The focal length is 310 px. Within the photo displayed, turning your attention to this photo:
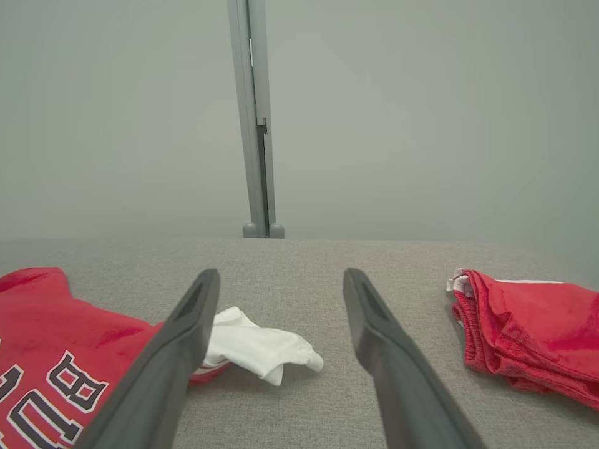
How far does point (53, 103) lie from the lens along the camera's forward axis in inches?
27.90

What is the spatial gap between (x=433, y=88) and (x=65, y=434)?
0.765 metres

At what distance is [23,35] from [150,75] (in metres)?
0.298

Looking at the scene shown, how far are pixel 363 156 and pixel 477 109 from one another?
0.242 metres

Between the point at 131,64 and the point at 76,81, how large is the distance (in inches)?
5.75

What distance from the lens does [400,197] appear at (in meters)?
0.774

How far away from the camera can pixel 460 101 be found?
2.204 ft

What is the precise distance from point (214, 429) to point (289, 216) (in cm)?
63.2

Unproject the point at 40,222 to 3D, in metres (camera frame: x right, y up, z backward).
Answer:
(-0.778, 0.007, -0.860)

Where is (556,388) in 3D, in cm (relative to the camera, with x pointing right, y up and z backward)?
(18.9, -12.0, -22.5)

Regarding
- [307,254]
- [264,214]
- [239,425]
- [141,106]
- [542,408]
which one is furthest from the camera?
[264,214]

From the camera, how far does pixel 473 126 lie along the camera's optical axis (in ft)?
2.268

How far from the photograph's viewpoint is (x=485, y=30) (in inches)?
24.20

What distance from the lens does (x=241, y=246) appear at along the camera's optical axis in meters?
0.471

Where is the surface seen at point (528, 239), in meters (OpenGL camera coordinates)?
(0.567, -0.037, -0.799)

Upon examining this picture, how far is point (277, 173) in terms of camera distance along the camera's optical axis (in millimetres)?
768

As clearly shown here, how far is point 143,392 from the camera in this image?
5.7 centimetres

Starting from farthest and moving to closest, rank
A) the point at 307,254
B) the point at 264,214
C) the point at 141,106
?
the point at 264,214, the point at 141,106, the point at 307,254

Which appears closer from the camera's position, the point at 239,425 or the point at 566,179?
the point at 239,425

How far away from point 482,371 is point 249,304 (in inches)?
8.94

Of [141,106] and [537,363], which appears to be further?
[141,106]

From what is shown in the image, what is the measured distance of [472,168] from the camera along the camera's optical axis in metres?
0.732

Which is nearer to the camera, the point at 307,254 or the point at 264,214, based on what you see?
the point at 307,254
